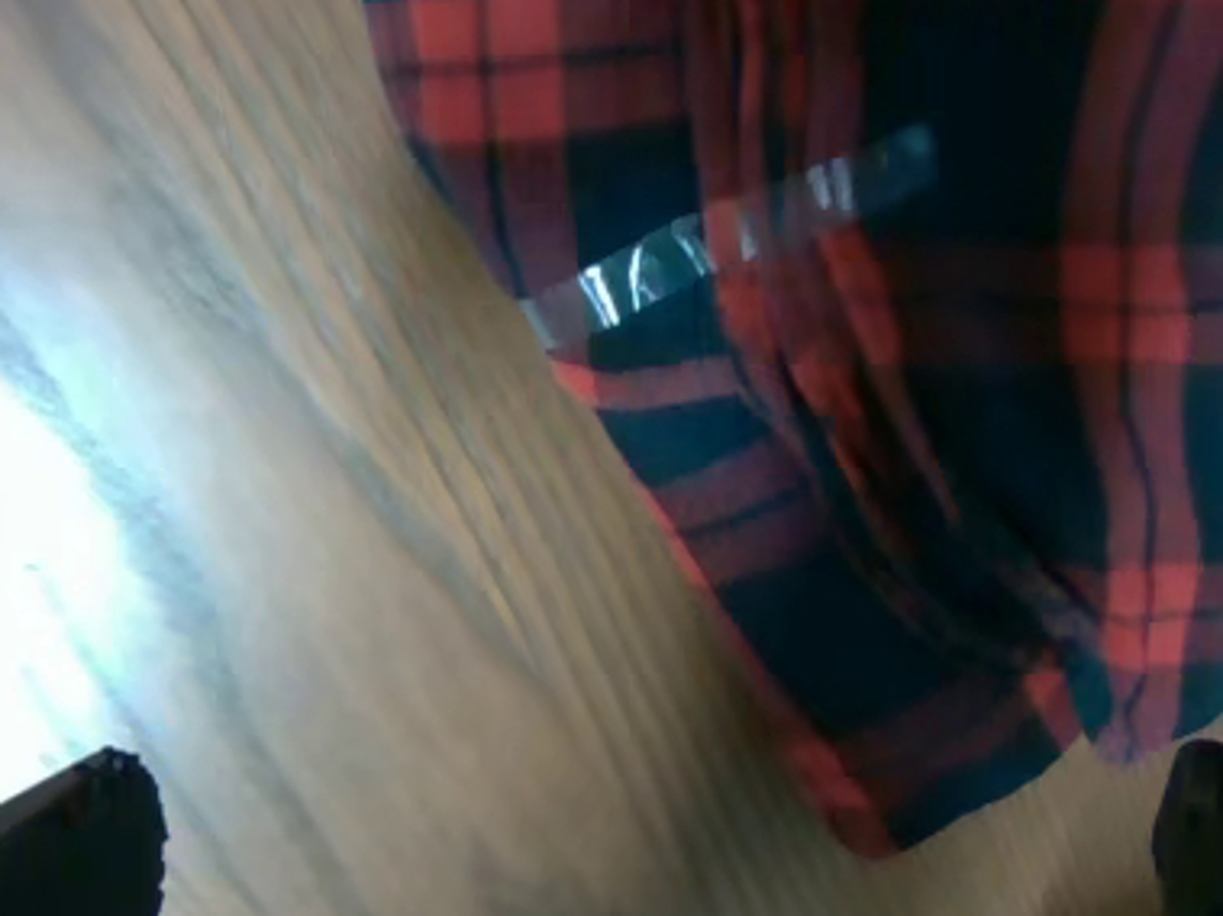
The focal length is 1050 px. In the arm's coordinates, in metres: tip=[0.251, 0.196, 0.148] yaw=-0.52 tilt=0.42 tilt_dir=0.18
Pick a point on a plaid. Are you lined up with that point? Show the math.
Plaid: at (947, 417)
Spot straight below the gripper: (416, 451)
Offset right in the image ~ 0.106 m
Offset up in the image ~ 0.011 m
Image right, in the arm's axes = (cos(yaw), sin(yaw)) = (cos(-0.52), sin(-0.52)) = (0.868, -0.497)
Image up, in the arm's axes = (-sin(yaw), cos(yaw)) = (0.497, 0.868)
Move = offset right * image right + offset up * image up = 0.106 * (0.868, -0.497) + 0.011 * (0.497, 0.868) = (0.097, -0.043) m
Target = tip + move = (0.251, 0.196) + (0.097, -0.043) = (0.348, 0.153) m
Length of the move = sqrt(0.097**2 + (-0.043)**2) = 0.106 m
Lined up (within 0.02 m)? 0.106 >= 0.02, so no
